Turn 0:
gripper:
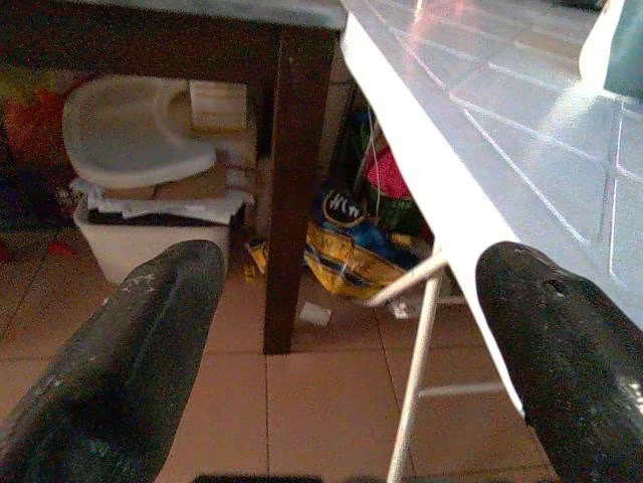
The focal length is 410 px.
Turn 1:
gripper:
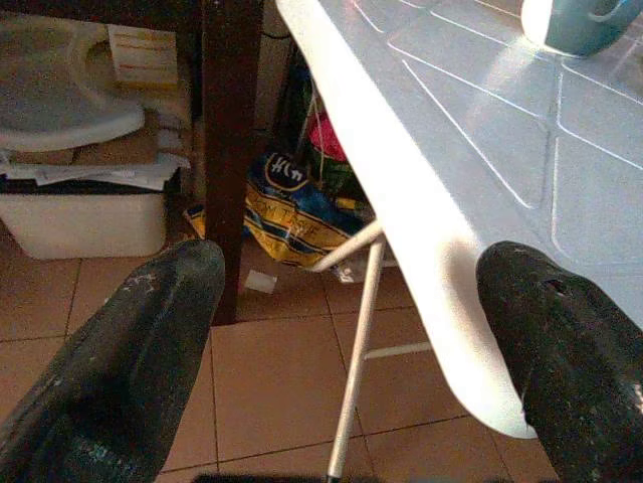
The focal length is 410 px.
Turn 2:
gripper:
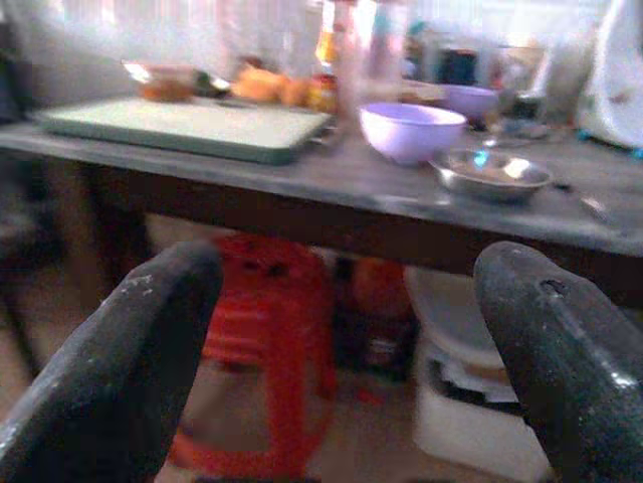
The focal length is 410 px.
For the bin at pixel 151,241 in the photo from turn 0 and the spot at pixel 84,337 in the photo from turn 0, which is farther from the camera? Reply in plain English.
Farther: the bin at pixel 151,241 in the photo from turn 0
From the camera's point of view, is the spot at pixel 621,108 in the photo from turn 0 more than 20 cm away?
Yes.
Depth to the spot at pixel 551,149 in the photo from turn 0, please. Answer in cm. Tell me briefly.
24.3 cm, roughly.
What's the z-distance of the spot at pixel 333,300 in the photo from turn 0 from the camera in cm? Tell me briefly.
103.1 cm.
